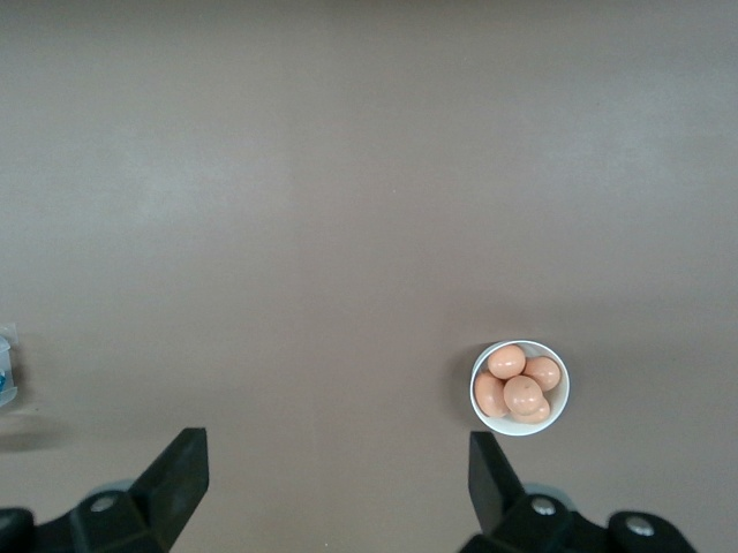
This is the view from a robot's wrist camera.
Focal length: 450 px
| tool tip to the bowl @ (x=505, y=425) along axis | 35.2 centimeters. |
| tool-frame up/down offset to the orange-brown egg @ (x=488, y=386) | Down: 11.1 centimeters. |
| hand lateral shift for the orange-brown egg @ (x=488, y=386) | Right: 15.3 centimeters. |
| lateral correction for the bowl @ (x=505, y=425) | Right: 17.5 centimeters. |
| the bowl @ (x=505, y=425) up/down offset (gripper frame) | Down: 15.9 centimeters. |
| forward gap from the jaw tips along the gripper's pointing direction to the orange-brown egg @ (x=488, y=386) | 35.4 centimeters. |
